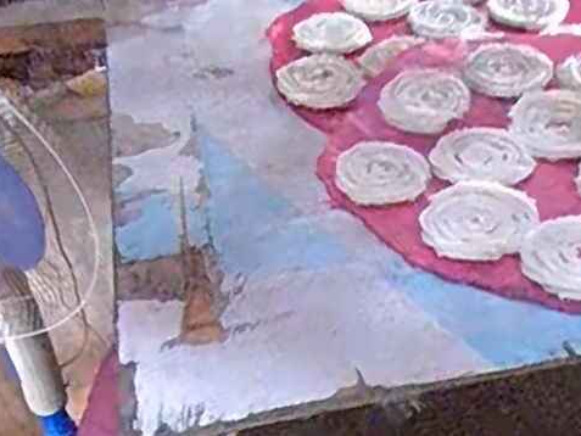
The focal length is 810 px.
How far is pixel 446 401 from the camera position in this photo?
1.543 ft

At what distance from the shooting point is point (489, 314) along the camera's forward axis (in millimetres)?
507

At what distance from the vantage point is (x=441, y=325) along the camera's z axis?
500mm

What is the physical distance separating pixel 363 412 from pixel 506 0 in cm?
50.8

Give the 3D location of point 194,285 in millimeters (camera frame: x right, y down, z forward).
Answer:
(-64, 45, 540)

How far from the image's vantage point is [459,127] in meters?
0.65

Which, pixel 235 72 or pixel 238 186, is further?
pixel 235 72

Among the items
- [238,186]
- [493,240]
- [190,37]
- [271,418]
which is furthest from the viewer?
[190,37]

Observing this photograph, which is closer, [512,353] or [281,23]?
[512,353]

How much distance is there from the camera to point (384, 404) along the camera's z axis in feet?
1.52

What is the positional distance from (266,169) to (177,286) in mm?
140

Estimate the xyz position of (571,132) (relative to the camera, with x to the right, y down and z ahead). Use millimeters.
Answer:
(224, -68, 636)

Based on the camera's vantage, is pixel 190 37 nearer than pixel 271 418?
No

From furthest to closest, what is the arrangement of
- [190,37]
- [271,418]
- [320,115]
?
1. [190,37]
2. [320,115]
3. [271,418]

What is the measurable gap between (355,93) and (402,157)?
10.9cm

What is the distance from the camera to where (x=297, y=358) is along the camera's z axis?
1.602 feet

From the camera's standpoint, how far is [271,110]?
702 mm

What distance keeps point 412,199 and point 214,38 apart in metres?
0.32

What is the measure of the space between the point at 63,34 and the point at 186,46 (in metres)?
0.41

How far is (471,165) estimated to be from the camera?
617 millimetres

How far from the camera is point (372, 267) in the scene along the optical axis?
0.55 m

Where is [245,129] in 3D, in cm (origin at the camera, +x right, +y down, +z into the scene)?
(-3.8, -7.4, 67.6)

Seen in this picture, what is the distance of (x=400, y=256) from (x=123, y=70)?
0.37 meters
